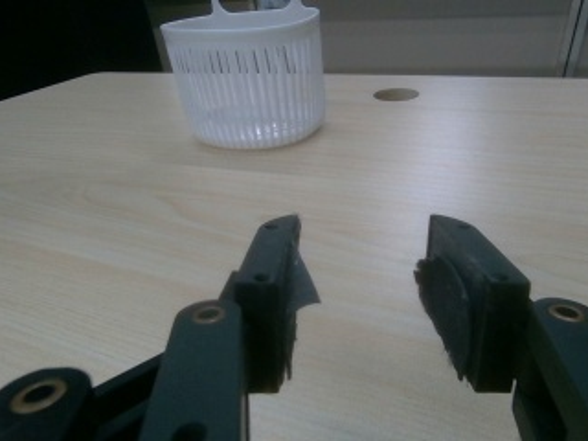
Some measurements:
1. What is the Euclidean distance between the point at (237, 217) and the basket seen at (250, 78) in inches?
4.5
2. Can you tell if the point at (486, 368) is closer to the camera than the point at (8, 225)?
Yes.
3. How distant is the point at (164, 318) from the point at (486, 368) in inches?
6.0
4. Can you tell if the point at (261, 39) is closer to the camera than the point at (164, 318)?
No.
5. What distance is the basket seen at (250, 78) from the camera at in inches?
11.9
6. The point at (153, 92) and the point at (531, 228): distance in inches?
19.4
